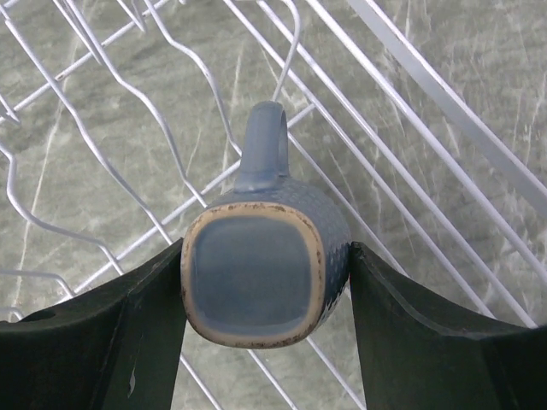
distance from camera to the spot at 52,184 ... 24 cm
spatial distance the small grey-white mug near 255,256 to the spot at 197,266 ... 2 cm
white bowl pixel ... not found
